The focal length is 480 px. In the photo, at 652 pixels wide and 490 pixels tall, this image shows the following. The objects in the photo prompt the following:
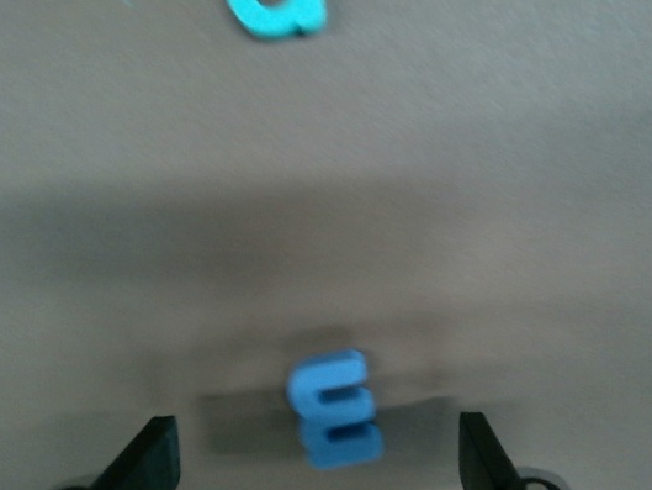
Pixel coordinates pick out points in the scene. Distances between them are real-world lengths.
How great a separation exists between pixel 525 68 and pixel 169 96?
0.332 ft

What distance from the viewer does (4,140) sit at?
0.14m

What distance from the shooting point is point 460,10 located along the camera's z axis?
0.13 m

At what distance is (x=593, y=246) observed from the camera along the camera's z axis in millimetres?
143

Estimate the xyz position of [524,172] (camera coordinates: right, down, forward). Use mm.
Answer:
(59, -22, 139)

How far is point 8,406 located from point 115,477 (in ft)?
0.21

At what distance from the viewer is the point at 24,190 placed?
0.468 ft

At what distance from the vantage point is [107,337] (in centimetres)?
15.3

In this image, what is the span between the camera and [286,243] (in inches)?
5.70

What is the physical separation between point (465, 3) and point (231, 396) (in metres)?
0.14

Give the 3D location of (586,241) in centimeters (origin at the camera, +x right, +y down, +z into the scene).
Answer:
(8.0, -0.1, 14.3)

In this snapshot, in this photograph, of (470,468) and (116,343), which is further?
(116,343)

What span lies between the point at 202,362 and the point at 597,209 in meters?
0.13

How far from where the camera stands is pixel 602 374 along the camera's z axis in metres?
0.15

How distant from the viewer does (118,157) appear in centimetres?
14.0

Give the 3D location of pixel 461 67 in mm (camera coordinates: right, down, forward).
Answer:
(38, -50, 132)

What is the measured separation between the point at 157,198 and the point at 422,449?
0.388 ft

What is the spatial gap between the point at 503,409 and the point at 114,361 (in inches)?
5.02

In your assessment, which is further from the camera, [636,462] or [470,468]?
[636,462]

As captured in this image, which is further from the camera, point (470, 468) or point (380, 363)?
point (380, 363)

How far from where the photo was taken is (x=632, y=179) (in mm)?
138
